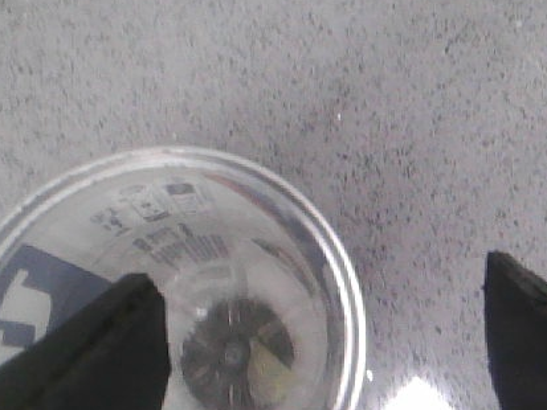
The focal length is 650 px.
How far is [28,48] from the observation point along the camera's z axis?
36.1 cm

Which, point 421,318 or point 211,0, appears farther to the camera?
point 211,0

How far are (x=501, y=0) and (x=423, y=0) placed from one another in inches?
1.79

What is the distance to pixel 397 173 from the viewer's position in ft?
1.116

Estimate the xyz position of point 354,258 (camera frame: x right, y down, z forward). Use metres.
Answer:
(0.041, 0.027, 0.331)

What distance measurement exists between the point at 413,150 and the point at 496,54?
0.247 feet

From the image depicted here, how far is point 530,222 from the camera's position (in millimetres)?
333

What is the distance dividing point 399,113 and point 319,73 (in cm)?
4.9

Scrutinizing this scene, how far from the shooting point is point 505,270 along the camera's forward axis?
109mm

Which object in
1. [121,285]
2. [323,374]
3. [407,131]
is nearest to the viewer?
[121,285]

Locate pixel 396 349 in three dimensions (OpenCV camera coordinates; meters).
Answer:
(0.061, 0.071, 0.321)

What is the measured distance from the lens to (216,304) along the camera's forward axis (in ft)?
1.072

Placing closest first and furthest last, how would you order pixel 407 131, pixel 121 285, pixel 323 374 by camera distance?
pixel 121 285, pixel 323 374, pixel 407 131

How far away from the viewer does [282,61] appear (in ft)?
1.169

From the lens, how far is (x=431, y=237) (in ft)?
1.090

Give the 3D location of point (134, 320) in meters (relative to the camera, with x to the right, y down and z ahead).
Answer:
(-0.021, 0.017, 0.102)

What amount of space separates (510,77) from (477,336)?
0.143 meters

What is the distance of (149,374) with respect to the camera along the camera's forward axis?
109 millimetres

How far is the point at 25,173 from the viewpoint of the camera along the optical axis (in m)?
0.345

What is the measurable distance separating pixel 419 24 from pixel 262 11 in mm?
89

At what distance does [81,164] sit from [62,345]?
0.269 meters

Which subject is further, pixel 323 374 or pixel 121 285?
pixel 323 374

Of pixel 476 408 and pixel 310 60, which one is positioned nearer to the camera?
pixel 476 408
